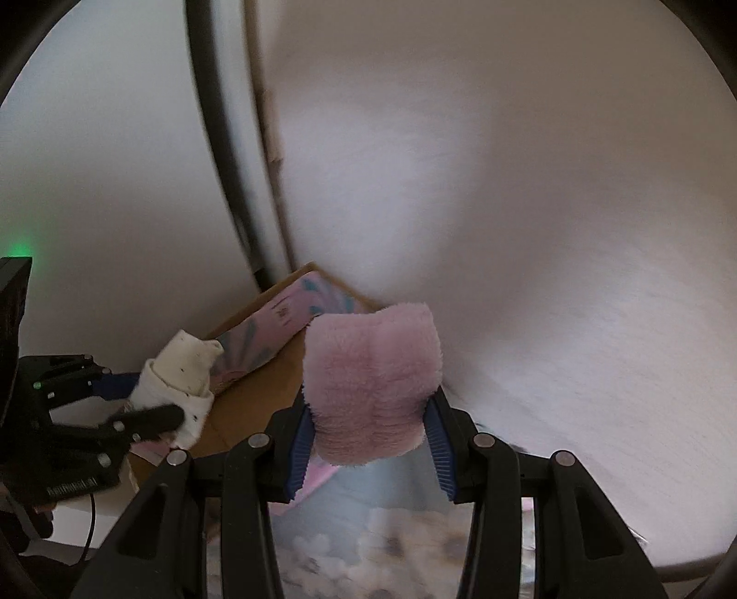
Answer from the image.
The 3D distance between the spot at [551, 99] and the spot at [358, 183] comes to 163 mm.
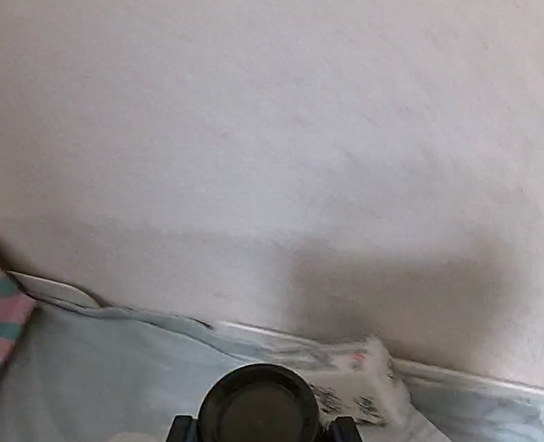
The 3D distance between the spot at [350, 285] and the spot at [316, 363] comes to 40 mm.
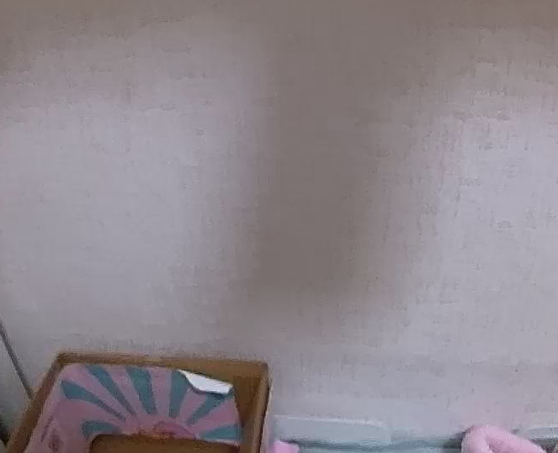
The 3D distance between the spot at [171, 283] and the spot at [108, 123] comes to 111 mm.
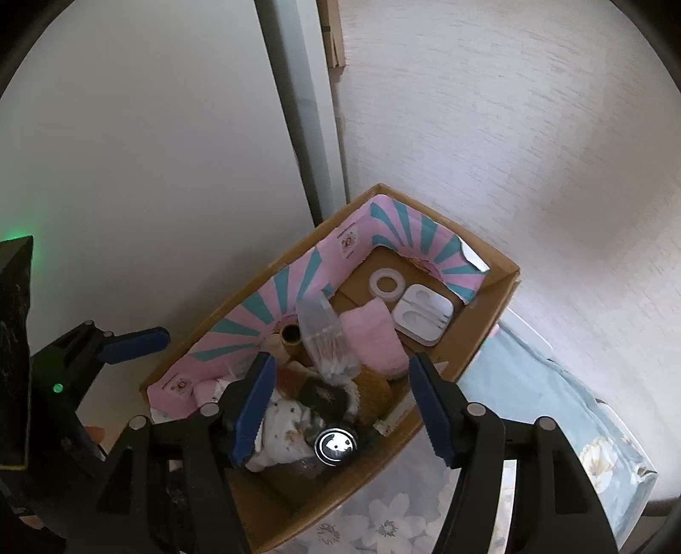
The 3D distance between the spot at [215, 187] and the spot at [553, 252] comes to 342 mm.
